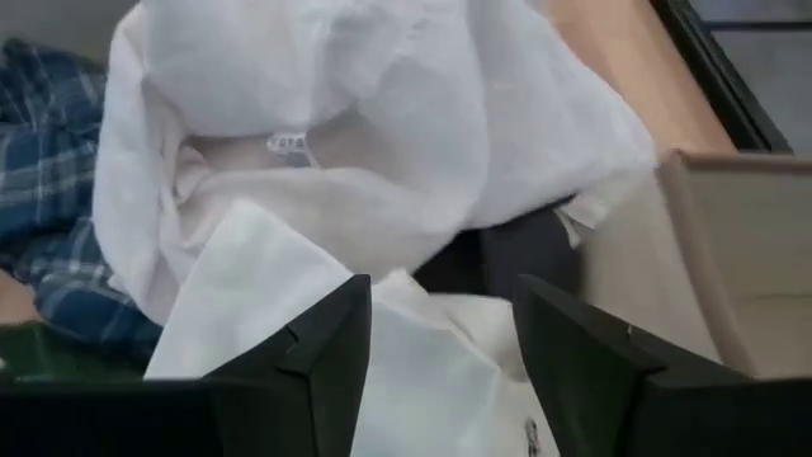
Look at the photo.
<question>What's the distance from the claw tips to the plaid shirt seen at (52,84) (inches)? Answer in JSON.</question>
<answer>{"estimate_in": 12.6}</answer>
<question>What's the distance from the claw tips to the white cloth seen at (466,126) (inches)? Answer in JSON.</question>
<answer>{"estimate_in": 3.3}</answer>
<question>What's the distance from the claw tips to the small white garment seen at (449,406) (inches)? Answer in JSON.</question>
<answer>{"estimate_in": 2.9}</answer>
